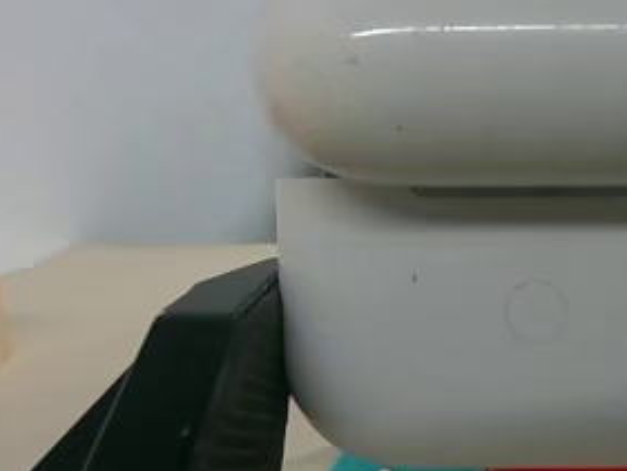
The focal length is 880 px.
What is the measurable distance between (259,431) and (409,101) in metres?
0.03

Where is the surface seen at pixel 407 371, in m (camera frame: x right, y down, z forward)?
(0.009, 0.013, 0.084)

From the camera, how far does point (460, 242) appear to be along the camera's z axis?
81 millimetres

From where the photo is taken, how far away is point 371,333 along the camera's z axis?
8.5 cm

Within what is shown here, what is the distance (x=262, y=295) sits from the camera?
0.09 m

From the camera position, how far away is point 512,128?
72 mm

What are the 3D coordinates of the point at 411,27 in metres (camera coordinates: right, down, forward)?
(0.008, -0.017, 0.072)

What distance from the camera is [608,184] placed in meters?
0.08

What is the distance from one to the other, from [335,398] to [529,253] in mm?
24

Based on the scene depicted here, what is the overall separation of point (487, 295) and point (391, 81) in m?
0.02

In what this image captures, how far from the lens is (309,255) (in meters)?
0.09

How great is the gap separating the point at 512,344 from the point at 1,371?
550 mm

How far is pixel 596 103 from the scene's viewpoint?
70 millimetres

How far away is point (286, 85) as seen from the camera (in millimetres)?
77

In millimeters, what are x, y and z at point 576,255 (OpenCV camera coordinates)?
(24, 2, 79)

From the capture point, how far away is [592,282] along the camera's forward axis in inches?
3.12
